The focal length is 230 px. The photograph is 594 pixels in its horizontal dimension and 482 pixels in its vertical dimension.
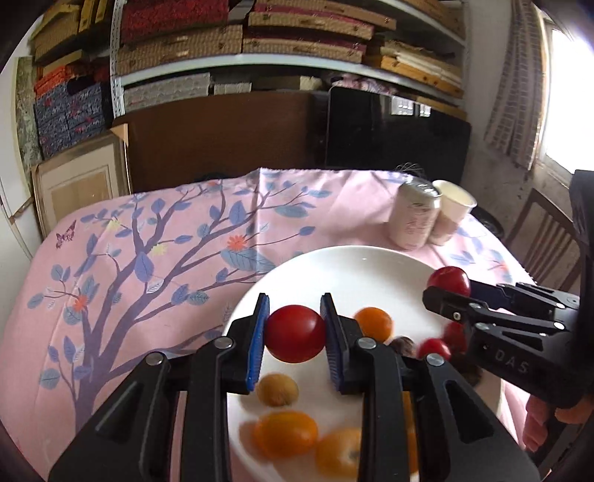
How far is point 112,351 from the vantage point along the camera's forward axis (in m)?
0.150

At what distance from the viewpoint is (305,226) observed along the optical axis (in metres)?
0.314

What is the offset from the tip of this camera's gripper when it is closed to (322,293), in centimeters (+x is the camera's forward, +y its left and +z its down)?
(8.8, -2.7, 1.3)

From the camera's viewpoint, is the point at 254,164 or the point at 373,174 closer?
the point at 373,174

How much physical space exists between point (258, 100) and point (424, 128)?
81.5 cm

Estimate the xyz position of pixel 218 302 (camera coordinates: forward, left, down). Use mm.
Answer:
(217, 76, 58)

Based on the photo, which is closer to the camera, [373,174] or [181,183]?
[373,174]

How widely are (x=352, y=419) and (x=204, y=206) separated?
1.091 feet

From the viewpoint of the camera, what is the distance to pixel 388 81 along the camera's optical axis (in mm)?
874

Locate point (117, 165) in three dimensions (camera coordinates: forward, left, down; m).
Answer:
(0.689, 0.726, -0.327)

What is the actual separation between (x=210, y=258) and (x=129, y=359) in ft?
0.497

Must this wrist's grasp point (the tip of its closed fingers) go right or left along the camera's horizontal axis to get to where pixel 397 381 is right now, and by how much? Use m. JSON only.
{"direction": "right", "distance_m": 0.031}

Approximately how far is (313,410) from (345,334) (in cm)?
10.4

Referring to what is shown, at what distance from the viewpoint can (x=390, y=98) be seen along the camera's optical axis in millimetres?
795

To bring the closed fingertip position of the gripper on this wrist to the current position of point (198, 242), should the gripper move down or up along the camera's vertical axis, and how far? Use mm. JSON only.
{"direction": "up", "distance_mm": 38}

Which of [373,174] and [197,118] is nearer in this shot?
[373,174]

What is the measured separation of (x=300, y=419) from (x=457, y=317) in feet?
0.383

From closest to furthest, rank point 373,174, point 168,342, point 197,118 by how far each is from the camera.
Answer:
1. point 168,342
2. point 373,174
3. point 197,118

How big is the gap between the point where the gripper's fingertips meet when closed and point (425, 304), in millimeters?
99

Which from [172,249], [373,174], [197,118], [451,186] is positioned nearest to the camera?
[172,249]

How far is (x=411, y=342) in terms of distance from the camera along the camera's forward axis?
15.2 centimetres

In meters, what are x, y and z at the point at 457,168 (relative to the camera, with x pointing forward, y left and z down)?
(1.066, -0.987, -0.460)

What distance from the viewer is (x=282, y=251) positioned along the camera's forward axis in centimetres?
27.7

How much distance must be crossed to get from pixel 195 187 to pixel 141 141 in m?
0.664

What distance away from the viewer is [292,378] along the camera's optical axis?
15.7 centimetres

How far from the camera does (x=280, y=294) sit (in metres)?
0.200

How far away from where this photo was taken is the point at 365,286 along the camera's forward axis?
0.230m
